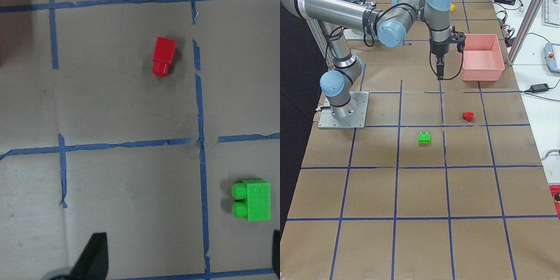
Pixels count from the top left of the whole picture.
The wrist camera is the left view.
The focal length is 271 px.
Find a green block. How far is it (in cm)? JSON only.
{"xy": [252, 200], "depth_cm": 43.9}
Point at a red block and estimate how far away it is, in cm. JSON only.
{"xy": [163, 56], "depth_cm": 42.5}
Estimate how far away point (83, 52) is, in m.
0.455
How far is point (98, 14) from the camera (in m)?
0.452
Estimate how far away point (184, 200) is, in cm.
47.1
